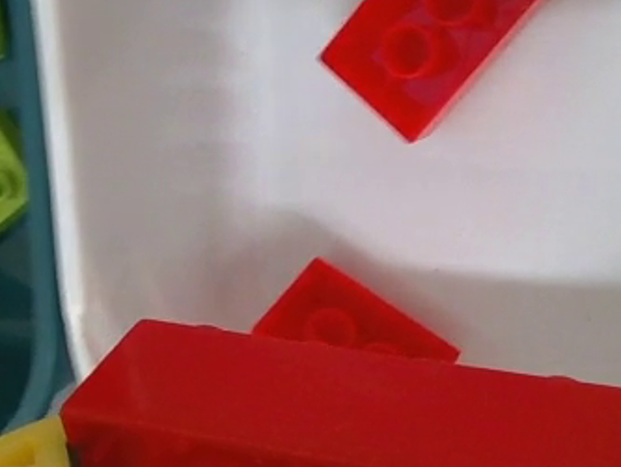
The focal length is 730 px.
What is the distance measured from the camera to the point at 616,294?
0.184m

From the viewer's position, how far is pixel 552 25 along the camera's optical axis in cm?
17.5

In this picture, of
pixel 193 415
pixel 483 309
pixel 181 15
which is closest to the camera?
pixel 193 415

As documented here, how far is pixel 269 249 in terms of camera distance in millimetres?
212

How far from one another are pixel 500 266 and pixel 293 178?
0.063 m

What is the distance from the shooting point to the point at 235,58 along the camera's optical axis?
199 mm

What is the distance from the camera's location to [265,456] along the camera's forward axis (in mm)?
74

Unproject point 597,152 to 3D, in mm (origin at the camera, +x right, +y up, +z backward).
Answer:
(73, 20, -178)

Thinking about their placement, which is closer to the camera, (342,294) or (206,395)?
(206,395)

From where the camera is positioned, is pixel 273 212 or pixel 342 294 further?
pixel 273 212

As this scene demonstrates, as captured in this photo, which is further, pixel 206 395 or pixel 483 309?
pixel 483 309

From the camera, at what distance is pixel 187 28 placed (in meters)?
0.179

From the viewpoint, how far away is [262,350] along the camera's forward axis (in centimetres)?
8.8

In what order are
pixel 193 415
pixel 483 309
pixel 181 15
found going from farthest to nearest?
pixel 483 309, pixel 181 15, pixel 193 415

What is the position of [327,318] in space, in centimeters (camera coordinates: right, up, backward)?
(0.5, -2.2, -18.9)

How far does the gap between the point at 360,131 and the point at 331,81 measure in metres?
0.016

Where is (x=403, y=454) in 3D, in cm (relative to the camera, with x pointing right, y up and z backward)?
(0.9, -2.2, -7.3)

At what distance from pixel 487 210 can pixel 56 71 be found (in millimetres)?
111

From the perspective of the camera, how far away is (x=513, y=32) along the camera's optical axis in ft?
0.530

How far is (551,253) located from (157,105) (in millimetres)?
106

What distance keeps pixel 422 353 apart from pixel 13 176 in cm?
14.1

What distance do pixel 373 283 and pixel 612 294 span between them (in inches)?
2.56

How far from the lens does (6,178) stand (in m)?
0.234
